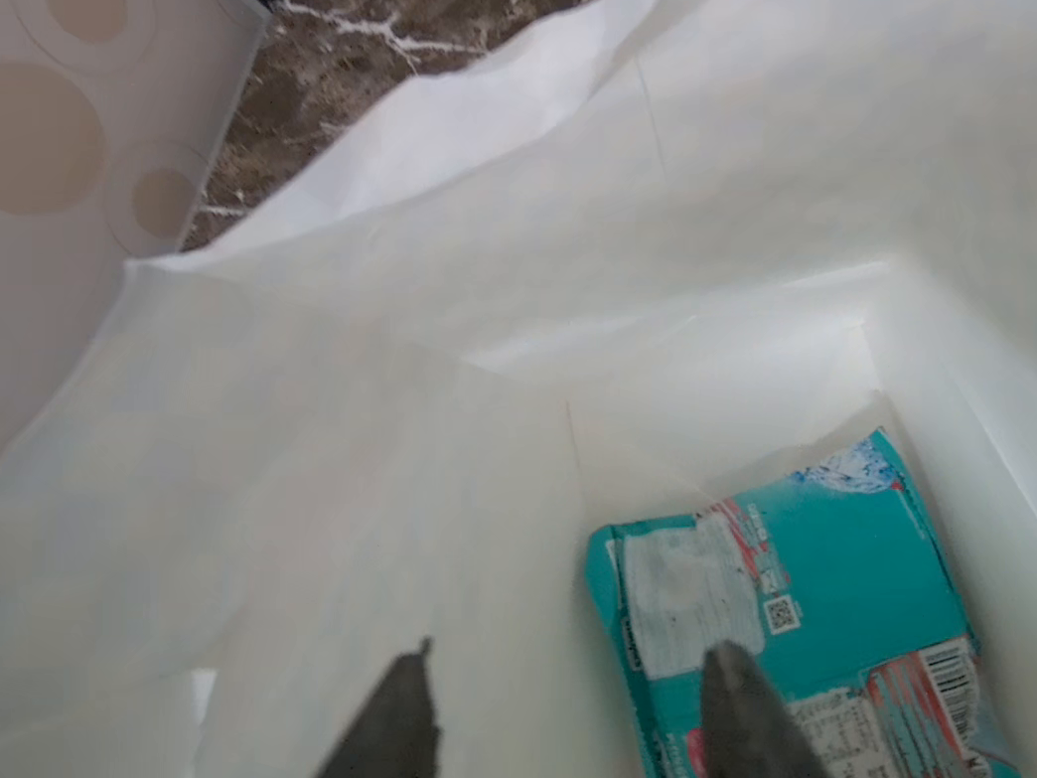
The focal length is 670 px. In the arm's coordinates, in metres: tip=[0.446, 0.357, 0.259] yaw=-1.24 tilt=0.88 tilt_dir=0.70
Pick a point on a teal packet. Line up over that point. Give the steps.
Teal packet: at (807, 571)
Spot straight below the gripper: (775, 606)
Error right in the picture ≈ 0.013 m
Error up in the picture ≈ 0.013 m
Picture right, in the arm's axes = (cos(yaw), sin(yaw)) = (cos(-1.24), sin(-1.24)) = (0.325, -0.946)
Picture up, in the arm's axes = (-sin(yaw), cos(yaw)) = (0.946, 0.325)
Move = error right * picture right + error up * picture up = 0.013 * (0.325, -0.946) + 0.013 * (0.946, 0.325) = (0.017, -0.008) m
Goal = tip + move = (0.446, 0.357) + (0.017, -0.008) = (0.463, 0.349) m
Length of the move = sqrt(0.017^2 + (-0.008)^2) = 0.019 m
Lined up already (within 0.02 m)? 0.019 < 0.02, so yes
